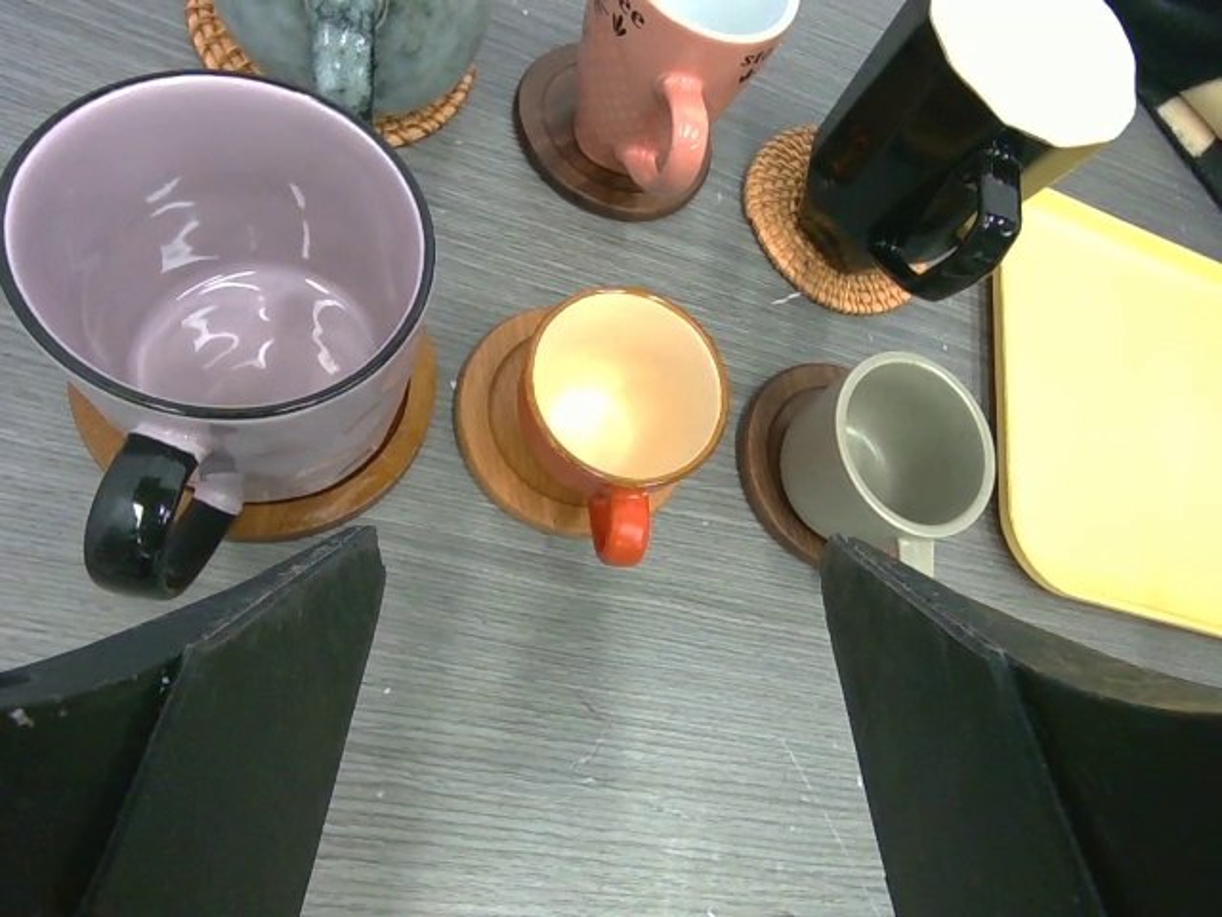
Is a rightward move in the image the correct choice for getting from the tiny orange cup located at (625,386) to the black cup located at (919,180)? -> Yes
In pixel coordinates with the origin at the top-left and y increasing downward, which has the larger y value: the black cup located at (919,180) or the tiny orange cup located at (625,386)? -> The tiny orange cup
